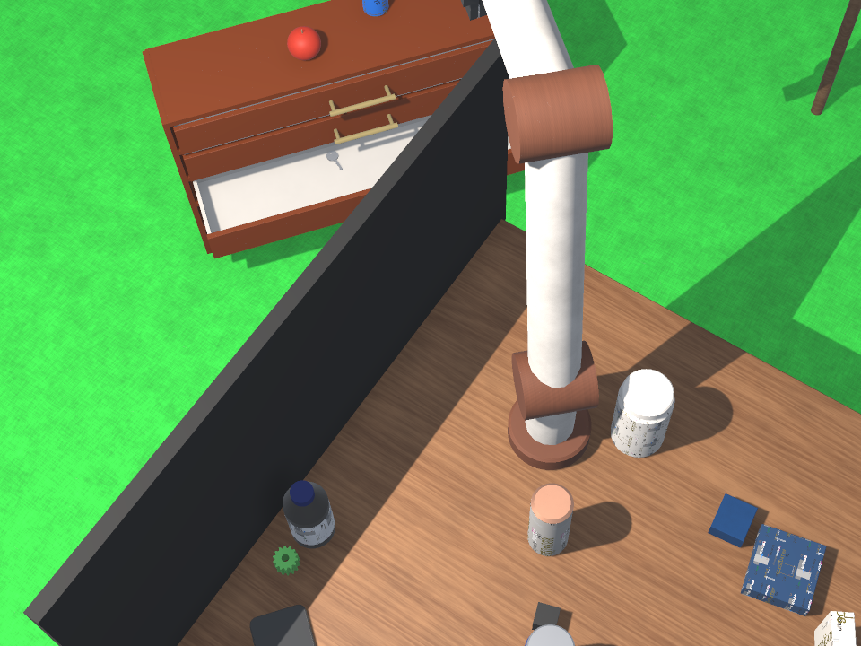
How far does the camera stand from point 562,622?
170.2 centimetres

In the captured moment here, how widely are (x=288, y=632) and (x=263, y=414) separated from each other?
0.319 meters

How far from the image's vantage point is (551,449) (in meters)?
1.777

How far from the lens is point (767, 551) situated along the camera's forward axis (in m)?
1.708

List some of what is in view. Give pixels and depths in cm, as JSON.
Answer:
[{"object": "block", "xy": [733, 520], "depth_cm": 173.0}]

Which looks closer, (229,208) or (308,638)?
(308,638)

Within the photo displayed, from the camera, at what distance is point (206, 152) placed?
8.902 feet

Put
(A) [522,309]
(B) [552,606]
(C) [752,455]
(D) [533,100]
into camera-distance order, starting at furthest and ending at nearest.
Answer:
(A) [522,309], (C) [752,455], (B) [552,606], (D) [533,100]

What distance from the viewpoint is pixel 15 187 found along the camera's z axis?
10.335ft

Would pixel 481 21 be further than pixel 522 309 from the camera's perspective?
Yes

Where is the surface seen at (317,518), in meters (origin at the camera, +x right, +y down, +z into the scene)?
(-0.143, 0.246, 1.678)

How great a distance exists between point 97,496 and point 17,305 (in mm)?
516

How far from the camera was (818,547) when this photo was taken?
5.602ft

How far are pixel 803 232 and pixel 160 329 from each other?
1462 mm

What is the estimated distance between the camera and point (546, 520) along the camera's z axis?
64.12 inches

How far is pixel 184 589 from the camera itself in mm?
1626

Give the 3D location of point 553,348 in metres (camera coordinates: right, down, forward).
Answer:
(0.146, 0.030, 1.576)

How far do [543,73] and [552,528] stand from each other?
59.4 centimetres
